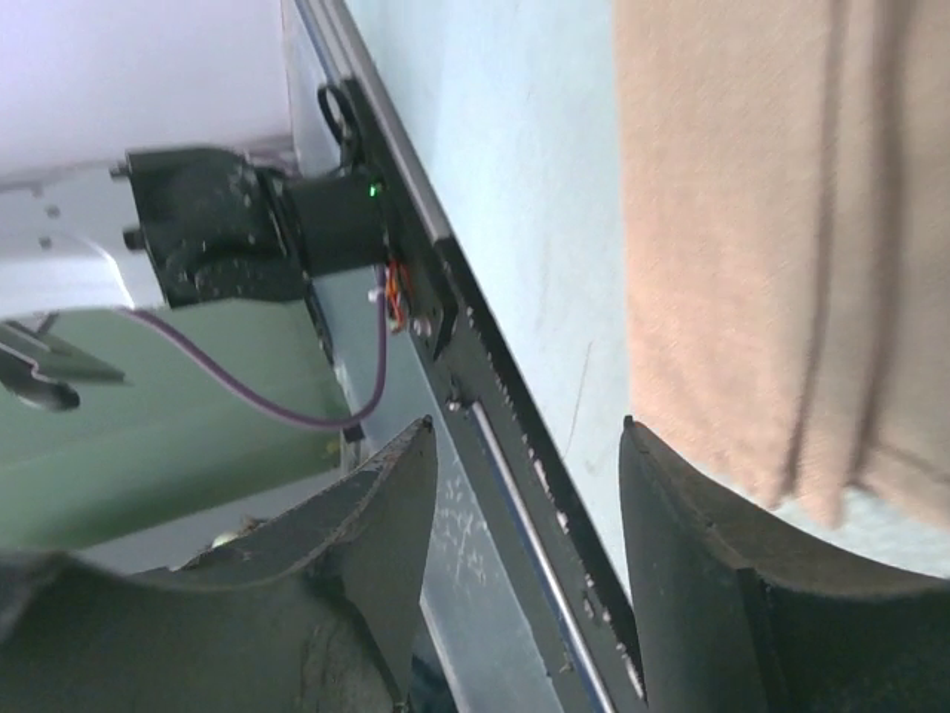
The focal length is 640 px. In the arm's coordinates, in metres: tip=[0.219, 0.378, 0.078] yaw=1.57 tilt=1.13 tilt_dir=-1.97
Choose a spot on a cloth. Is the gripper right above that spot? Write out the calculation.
Cloth: pixel (888, 152)
Going straight down, the gripper lands at: (727, 366)
Gap right in the picture: about 0.028 m
Gap up in the picture: about 0.062 m
Picture right, in the arm's axes = (cos(yaw), sin(yaw)) = (cos(1.57), sin(1.57)) = (0.001, 1.000)
Picture up, in the arm's axes = (-sin(yaw), cos(yaw)) = (-1.000, 0.001)
Move = gap right * picture right + gap up * picture up = 0.028 * (0.001, 1.000) + 0.062 * (-1.000, 0.001) = (-0.062, 0.028) m
New position = tip + move = (0.219, 0.378) + (-0.062, 0.028) = (0.157, 0.406) m
Length of the move = sqrt((-0.062)^2 + 0.028^2) = 0.068 m
Lined up (within 0.02 m)? 0.068 >= 0.02, so no
